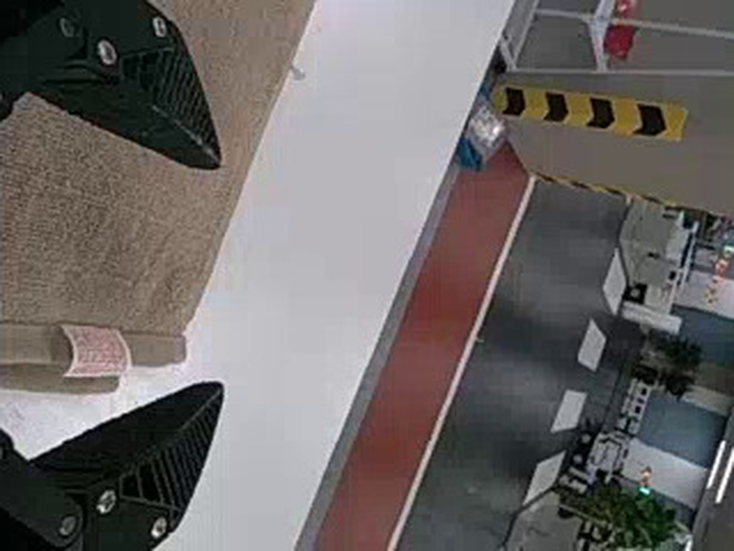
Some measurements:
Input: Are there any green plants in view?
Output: Yes, there are green plants in the background.
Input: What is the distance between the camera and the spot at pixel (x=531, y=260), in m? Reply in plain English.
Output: 3.36 m, roughly.
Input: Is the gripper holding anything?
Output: No, its jaws are open and don't appear to be gripping anything.
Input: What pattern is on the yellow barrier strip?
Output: It has black chevron-like marks on a yellow background.
